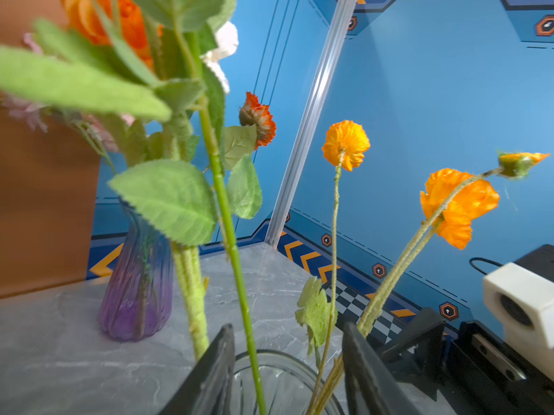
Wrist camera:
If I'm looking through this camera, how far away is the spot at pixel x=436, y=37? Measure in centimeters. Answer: The depth is 62.0 centimeters.
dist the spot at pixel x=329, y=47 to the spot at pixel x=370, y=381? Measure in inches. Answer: Best guess: 36.2 inches.
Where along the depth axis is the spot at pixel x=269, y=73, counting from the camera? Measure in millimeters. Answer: 663 millimeters from the camera.
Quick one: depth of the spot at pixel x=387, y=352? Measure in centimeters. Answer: The spot at pixel x=387, y=352 sits about 19.0 centimeters away.
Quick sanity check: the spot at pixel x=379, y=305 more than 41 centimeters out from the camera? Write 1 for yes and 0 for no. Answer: 0
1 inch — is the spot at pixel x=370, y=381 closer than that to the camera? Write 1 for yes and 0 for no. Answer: 0
